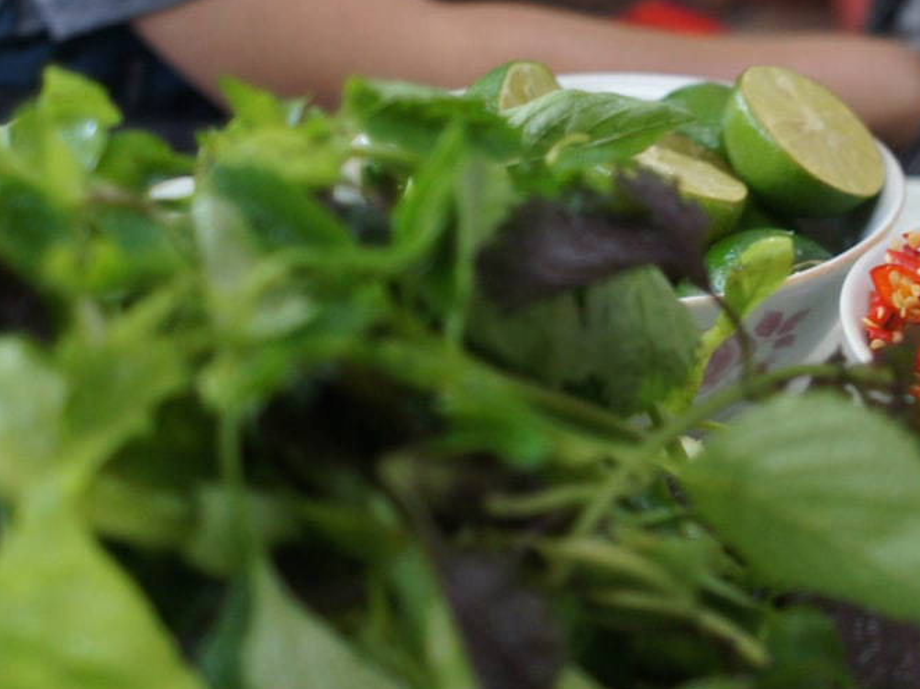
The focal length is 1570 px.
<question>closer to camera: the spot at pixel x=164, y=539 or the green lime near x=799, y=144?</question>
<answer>the spot at pixel x=164, y=539</answer>
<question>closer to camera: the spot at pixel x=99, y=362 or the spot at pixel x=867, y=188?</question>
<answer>the spot at pixel x=99, y=362</answer>
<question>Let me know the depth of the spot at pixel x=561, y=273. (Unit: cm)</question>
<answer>22.7 cm</answer>
